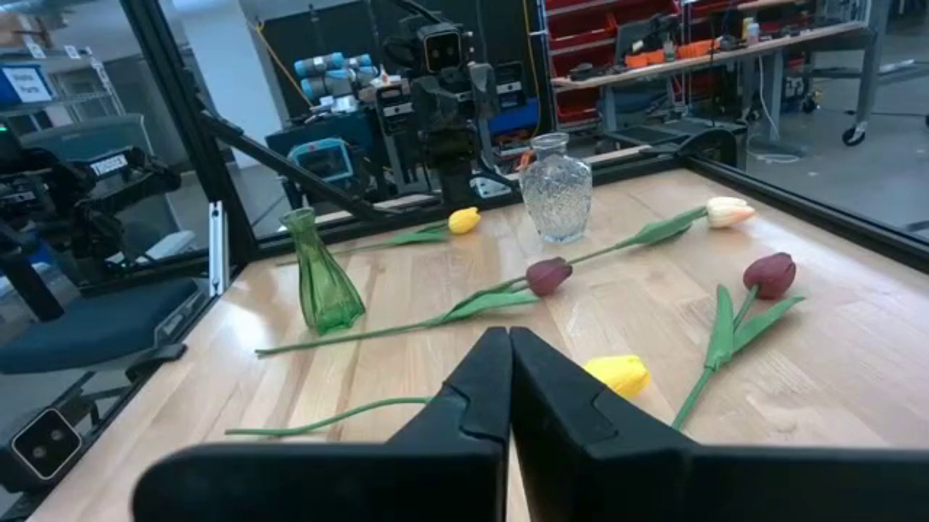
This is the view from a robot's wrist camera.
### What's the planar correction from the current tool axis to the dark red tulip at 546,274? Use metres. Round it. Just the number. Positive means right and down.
[+0.07, +0.12]

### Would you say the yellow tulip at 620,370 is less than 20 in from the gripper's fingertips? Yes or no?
yes

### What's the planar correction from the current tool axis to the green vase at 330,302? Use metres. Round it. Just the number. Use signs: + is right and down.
[-0.16, +0.16]

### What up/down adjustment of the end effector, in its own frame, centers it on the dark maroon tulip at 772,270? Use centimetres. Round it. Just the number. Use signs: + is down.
+9

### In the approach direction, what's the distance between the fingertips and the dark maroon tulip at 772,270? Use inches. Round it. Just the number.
10

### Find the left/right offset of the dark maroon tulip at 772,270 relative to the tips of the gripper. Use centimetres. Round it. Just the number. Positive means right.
+24

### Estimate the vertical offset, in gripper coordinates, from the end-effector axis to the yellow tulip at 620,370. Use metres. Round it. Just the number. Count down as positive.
+0.12

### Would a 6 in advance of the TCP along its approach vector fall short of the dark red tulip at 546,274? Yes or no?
yes

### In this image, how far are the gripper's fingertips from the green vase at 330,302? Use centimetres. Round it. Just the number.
42

